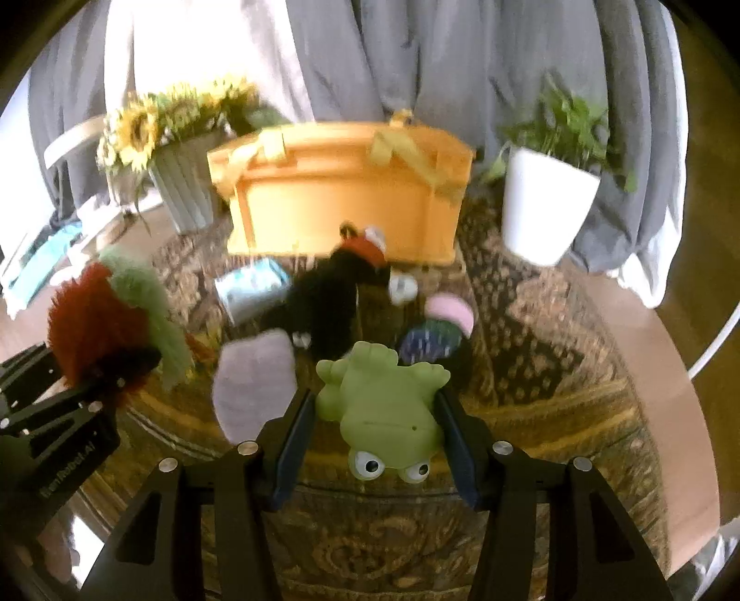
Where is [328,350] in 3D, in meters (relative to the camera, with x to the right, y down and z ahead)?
(-0.035, 0.025, 0.218)

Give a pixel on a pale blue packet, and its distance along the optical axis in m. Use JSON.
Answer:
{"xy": [250, 287], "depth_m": 0.258}

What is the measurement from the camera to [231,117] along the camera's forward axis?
35.0 cm

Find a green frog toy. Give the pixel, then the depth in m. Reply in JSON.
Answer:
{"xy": [389, 407], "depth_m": 0.092}

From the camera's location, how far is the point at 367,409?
9.2cm

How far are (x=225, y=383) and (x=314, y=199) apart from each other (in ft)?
0.714

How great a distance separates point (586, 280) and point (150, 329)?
1.636ft

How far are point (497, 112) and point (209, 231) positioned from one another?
0.545 metres

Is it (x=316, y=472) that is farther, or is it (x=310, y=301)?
(x=310, y=301)

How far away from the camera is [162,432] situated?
6.74 inches

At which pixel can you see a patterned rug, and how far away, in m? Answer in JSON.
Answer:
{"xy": [532, 324], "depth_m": 0.274}

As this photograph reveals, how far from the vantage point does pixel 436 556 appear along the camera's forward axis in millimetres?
127

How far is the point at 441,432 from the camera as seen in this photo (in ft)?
0.300

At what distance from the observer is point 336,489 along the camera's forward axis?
16.0 cm

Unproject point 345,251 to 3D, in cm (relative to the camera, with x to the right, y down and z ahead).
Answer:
(-2.5, -5.9, 24.5)

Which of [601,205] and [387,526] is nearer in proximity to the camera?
[387,526]

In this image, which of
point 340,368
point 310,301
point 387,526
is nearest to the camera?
point 340,368

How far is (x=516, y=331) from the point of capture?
0.869 feet

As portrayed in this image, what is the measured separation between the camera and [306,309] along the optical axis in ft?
0.737

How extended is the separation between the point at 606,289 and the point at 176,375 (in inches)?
20.41
